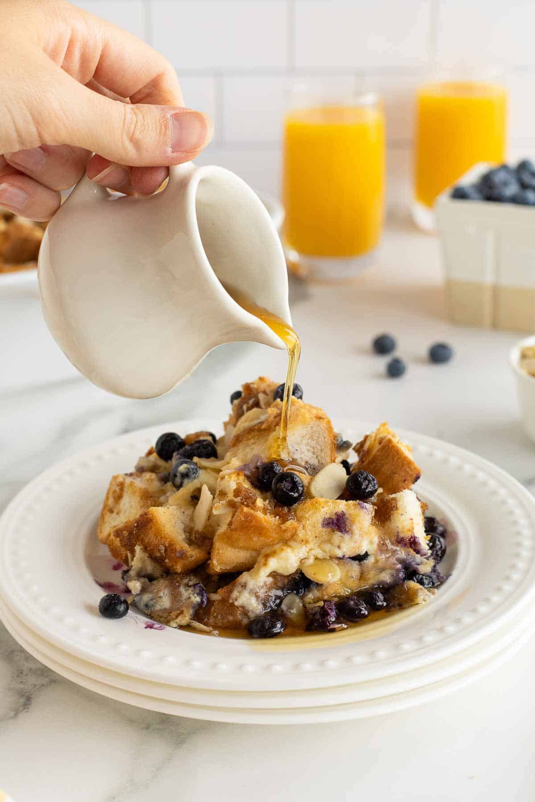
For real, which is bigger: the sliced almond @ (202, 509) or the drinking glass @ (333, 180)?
the drinking glass
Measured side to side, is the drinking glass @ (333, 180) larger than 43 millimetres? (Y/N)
Y
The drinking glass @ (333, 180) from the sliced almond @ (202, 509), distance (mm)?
~429 millimetres
